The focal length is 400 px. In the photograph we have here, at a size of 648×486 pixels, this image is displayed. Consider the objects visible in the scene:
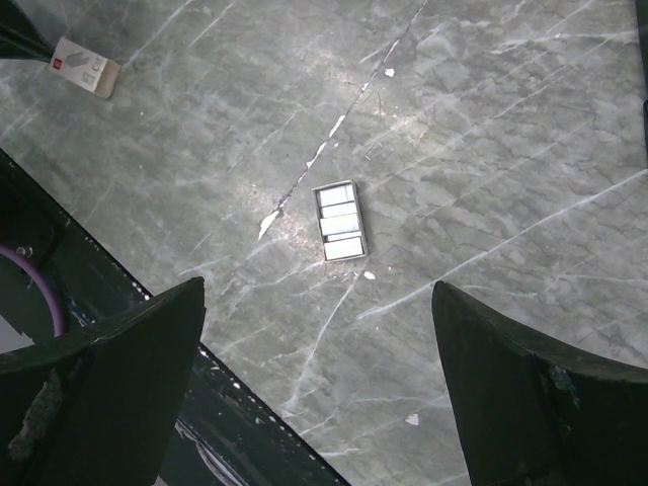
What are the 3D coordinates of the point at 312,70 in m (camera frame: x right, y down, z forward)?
(-0.014, -0.125, 0.291)

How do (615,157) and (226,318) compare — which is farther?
(226,318)

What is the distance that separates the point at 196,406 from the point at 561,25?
38.1 cm

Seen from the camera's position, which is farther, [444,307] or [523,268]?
[523,268]

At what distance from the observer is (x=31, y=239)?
36.3 cm

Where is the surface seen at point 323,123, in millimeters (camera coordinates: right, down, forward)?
(-6, -86, 290)

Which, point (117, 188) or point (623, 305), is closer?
point (623, 305)

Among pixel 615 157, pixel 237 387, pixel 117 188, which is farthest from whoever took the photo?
pixel 117 188

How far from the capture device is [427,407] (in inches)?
10.95

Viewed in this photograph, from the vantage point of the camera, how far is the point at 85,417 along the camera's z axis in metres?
0.079

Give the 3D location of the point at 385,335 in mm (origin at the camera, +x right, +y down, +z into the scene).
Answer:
(38, 67, 284)

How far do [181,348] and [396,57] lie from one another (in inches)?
9.32

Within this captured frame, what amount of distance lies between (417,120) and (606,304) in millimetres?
167

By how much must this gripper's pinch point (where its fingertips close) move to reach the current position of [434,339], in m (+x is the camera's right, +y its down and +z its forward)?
(0.077, 0.050, 0.126)

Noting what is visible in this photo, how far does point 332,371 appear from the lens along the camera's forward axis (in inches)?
11.67

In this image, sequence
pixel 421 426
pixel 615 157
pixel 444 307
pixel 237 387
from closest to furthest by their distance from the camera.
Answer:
pixel 444 307 → pixel 615 157 → pixel 421 426 → pixel 237 387

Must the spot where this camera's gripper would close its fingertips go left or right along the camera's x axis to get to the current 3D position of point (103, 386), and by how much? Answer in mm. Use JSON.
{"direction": "left", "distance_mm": 44}

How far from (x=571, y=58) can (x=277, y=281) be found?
0.807 feet

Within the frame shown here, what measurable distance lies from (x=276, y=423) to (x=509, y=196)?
0.239 m

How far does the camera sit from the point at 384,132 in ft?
0.913

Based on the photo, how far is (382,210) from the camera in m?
0.281

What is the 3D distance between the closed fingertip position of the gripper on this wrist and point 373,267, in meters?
0.140

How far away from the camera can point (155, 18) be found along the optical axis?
326mm

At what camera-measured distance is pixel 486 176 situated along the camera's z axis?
261 mm

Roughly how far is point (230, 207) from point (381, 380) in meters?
0.174

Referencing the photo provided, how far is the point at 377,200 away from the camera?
282 millimetres

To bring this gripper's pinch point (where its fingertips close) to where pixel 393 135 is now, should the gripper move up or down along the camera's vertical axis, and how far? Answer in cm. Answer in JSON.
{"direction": "up", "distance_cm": 9.2}
